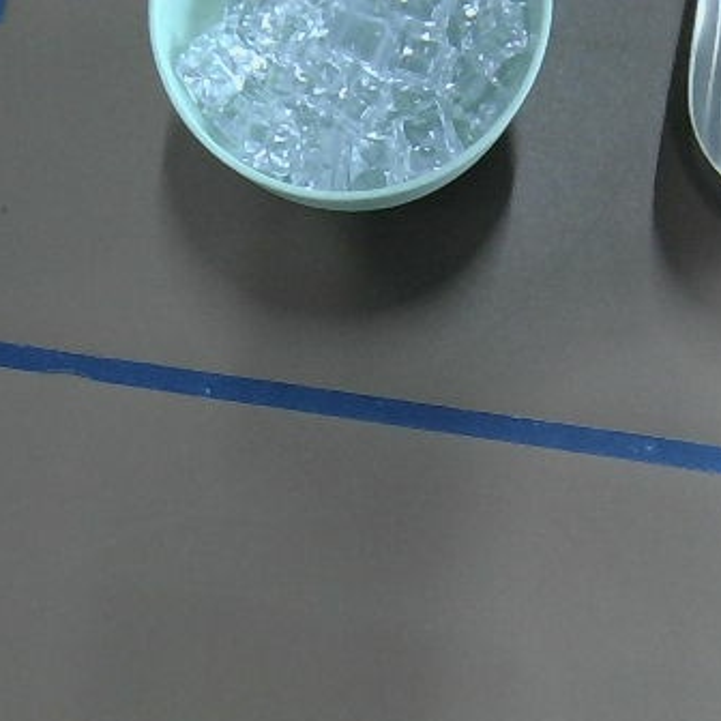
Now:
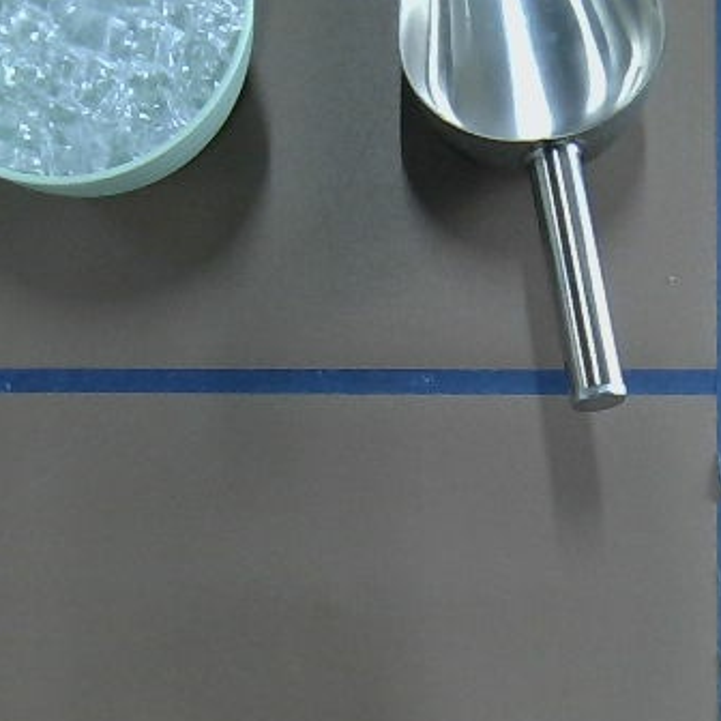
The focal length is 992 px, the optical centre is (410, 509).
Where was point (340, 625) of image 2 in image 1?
[523, 691]
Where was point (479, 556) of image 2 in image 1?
[679, 641]
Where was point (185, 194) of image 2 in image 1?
[419, 214]
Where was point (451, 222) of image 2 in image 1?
[696, 281]
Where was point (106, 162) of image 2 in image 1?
[357, 177]
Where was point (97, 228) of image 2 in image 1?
[321, 238]
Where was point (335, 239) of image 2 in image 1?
[571, 285]
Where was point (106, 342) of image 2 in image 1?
[315, 359]
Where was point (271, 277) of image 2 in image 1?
[498, 316]
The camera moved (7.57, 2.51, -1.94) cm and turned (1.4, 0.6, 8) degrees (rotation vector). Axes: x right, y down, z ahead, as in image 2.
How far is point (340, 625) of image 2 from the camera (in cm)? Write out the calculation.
Same point in image 1: (523, 691)
Lens distortion: small
Corrected for the turn = (523, 691) rotated by (-1.4, -0.6, -8) degrees = (539, 699)
Parallax in x = 539 - 340 = 199 px
Pixels from centre = 539 - 410 = 129 px
Depth = (focal length * move right - pixels from centre * move ahead) / parallax = (992 * 7.57 - 129 * (-1.94)) / 199 = (7509.44 - (-250.26)) / 199 = 7759.7 / 199 = 39.0 cm
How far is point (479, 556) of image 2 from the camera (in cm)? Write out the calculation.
Same point in image 1: (679, 641)
Lens distortion: small
Corrected for the turn = (679, 641) rotated by (-1.4, -0.6, -8) degrees = (686, 627)
Parallax in x = 686 - 479 = 207 px
Pixels from centre = 686 - 410 = 276 px
Depth = (focal length * move right - pixels from centre * move ahead) / parallax = (992 * 7.57 - 276 * (-1.94)) / 207 = (7509.44 - (-535.44)) / 207 = 8044.88 / 207 = 38.9 cm
